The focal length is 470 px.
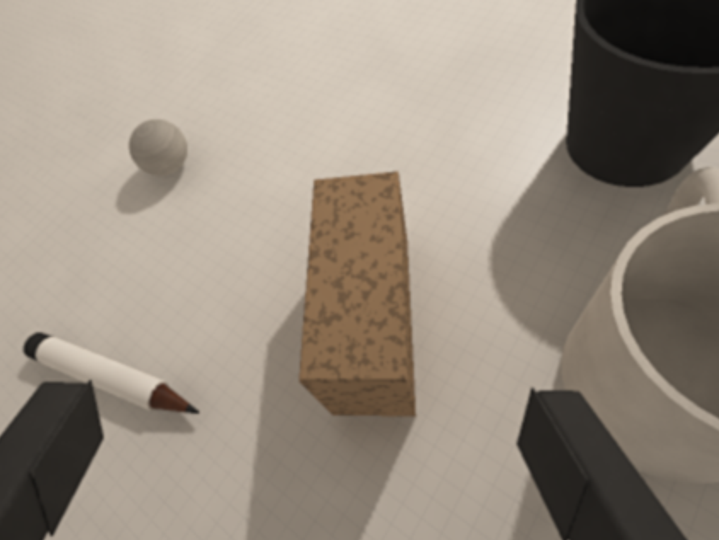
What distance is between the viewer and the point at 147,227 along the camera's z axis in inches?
12.41

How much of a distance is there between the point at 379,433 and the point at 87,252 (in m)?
0.231

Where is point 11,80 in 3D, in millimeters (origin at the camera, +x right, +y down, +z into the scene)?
(-344, -187, 428)

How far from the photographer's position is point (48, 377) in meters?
0.274

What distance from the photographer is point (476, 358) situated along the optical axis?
0.244 meters

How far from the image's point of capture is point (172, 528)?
227mm

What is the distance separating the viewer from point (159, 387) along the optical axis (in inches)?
9.69

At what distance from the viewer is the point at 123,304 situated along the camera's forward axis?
28.9 cm

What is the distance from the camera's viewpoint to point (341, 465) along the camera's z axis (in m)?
0.230

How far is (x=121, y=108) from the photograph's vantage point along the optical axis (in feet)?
1.246

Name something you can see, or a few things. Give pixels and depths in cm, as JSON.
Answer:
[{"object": "marker", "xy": [106, 373], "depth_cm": 25.1}, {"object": "ball", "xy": [157, 147], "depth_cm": 30.3}, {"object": "cup", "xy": [680, 26], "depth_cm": 25.4}, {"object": "box", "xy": [358, 298], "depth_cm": 19.4}]

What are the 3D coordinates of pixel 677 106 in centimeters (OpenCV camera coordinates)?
(13.3, -7.0, 20.9)

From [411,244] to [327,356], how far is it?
0.114 m

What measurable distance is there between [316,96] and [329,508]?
10.69 inches
